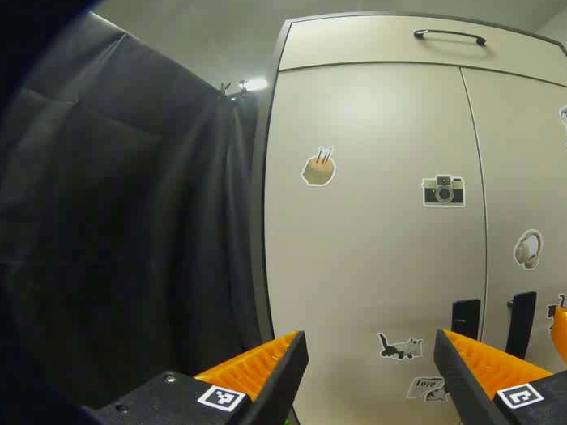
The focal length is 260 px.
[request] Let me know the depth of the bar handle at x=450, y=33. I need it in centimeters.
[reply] 24.7 cm
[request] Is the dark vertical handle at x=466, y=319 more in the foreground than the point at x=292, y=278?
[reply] Yes
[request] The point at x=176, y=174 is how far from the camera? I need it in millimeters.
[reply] 808 mm
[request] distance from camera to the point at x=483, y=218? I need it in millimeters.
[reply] 216 mm
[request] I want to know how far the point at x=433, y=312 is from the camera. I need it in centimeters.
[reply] 22.8 cm
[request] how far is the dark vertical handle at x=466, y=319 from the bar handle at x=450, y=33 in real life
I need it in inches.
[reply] 18.0 in
